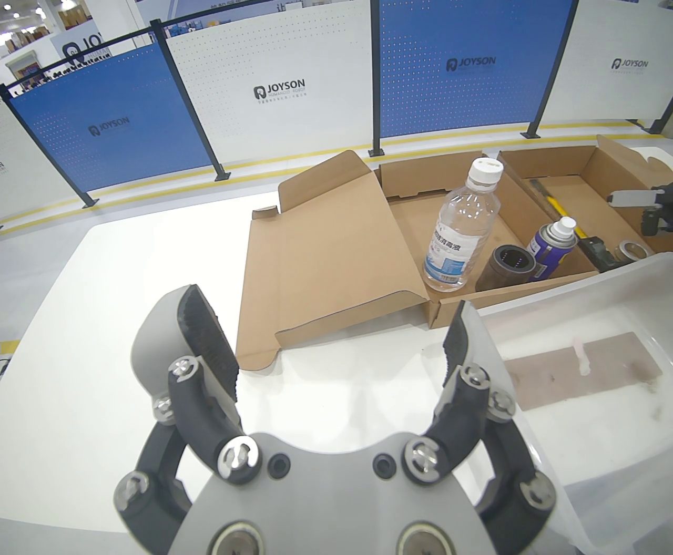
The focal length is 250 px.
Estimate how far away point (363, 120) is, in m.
2.11
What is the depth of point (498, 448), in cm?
7.4
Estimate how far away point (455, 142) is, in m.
2.25
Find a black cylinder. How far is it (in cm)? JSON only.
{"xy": [507, 265], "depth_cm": 30.6}
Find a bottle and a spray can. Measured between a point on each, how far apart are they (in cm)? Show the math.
Bottle: at (460, 231), depth ≈ 28.8 cm
Spray can: at (552, 244), depth ≈ 28.9 cm
Offset across the image ≈ 11.6 cm
Depth offset = 28.9 − 28.8 = 0.1 cm
Total distance = √(offset across the image² + depth offset²) = √(11.6² + 0.1²) = 11.6 cm
